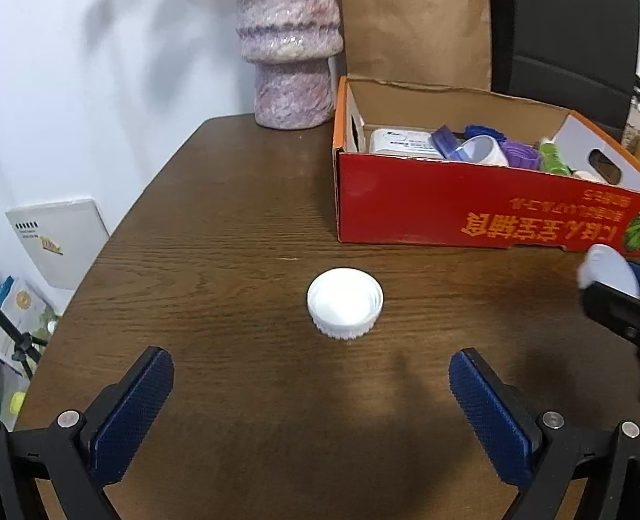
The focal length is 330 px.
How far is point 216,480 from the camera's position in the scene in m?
0.117

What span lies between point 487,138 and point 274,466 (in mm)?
283

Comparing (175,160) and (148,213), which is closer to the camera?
(148,213)

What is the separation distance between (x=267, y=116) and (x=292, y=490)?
39.7cm

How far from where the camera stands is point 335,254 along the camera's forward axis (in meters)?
0.223

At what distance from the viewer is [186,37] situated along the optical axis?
389 mm

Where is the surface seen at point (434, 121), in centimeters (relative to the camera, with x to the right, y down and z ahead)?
(14.5, -17.2, 36.7)

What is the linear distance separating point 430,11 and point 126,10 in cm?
46.4

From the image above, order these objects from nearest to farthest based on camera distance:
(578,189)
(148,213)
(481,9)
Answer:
(578,189)
(148,213)
(481,9)

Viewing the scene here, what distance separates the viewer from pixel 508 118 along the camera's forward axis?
1.127 ft

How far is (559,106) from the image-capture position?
0.325 m

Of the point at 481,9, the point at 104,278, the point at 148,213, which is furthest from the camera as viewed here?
the point at 481,9

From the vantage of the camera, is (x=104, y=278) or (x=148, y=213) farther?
(x=148, y=213)

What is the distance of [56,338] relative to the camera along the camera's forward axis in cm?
16.8

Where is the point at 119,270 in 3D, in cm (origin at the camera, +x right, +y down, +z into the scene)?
(-15.3, 0.8, 21.7)

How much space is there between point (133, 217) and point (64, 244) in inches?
26.21

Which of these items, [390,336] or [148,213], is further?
[148,213]

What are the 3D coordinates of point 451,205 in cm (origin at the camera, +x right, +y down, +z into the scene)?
(8.4, -3.5, 19.5)

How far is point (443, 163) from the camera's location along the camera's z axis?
174 mm

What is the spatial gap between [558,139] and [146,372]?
0.501 m

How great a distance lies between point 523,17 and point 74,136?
0.791 metres

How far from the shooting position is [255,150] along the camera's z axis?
0.354 meters

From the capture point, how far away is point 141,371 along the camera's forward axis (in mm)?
84
